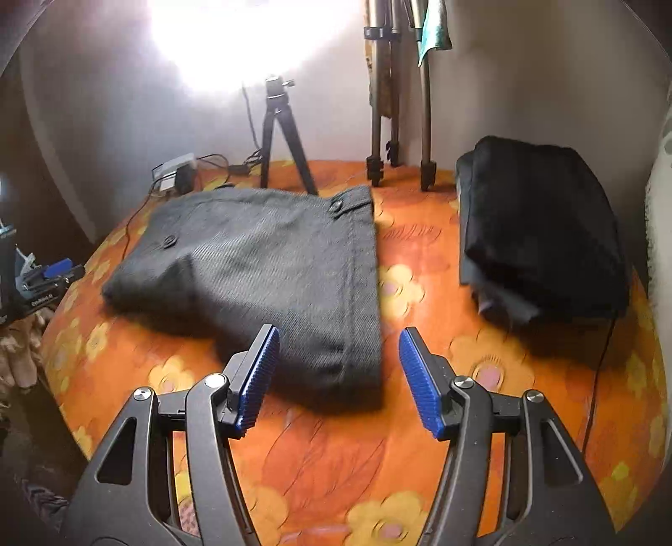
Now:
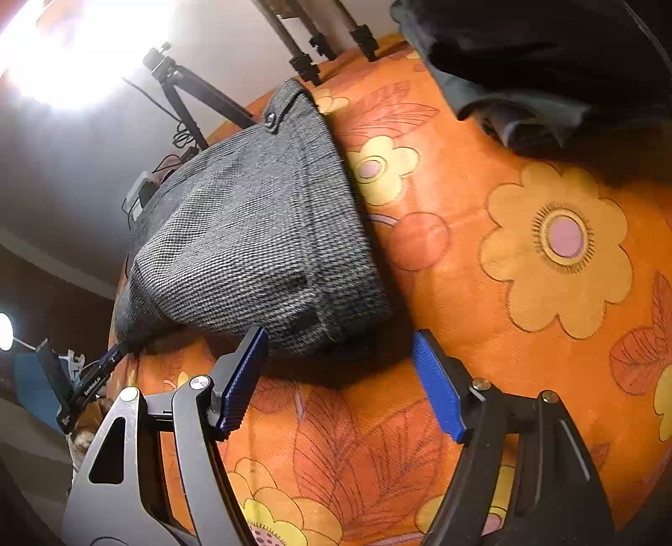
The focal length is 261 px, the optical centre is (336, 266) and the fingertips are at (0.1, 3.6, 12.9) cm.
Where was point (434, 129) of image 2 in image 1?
[440, 280]
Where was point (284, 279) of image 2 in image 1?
[329, 341]
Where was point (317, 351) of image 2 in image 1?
[324, 390]
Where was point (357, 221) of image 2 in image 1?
[380, 326]
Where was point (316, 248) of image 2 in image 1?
[352, 334]
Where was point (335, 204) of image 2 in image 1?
[369, 309]
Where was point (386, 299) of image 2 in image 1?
[379, 376]
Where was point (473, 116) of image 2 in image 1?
[469, 286]
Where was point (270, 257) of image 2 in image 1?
[321, 324]
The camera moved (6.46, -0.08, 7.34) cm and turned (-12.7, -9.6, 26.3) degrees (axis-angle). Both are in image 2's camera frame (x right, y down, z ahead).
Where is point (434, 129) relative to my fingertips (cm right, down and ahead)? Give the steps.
Same point in image 1: (440, 280)
Lens distortion: too large to triangulate
Depth by eye: about 16.2 cm
Right of the camera: about 7.2 cm
Down from the camera: about -10.0 cm
Offset = (right, down, depth) - fingertips = (7.2, -10.0, 16.2) - (0.1, 3.6, 12.9) = (7.1, -13.6, 3.3) cm
Between the fingers? no
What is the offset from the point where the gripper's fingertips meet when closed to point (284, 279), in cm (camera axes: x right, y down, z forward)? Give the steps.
Same point in image 1: (329, 341)
Lens distortion: small
With the camera's turn undone = (329, 341) rotated by (12.7, 9.6, -26.3) degrees = (392, 269)
Shift in x = 392 - 284 = 108 px
Pixels from centre = 392 - 336 = 56 px
Depth = (focal length * move right - pixels from centre * move ahead) / shift = (261 * 6.46 - 56 * 7.34) / 108 = (1686.06 - 411.04) / 108 = 1275.02 / 108 = 11.8 cm
Right of the camera = (x - centre x) * depth / focal length = (284 - 336) * 11.8 / 261 = -2.4 cm
Down from the camera = (y - centre y) * depth / focal length = (279 - 266) * 11.8 / 261 = 0.6 cm
Offset = (right, down, depth) - fingertips = (-2.4, 0.6, 11.8) - (0.1, 3.6, 12.9) = (-2.5, -3.0, -1.1) cm
Between the fingers? no
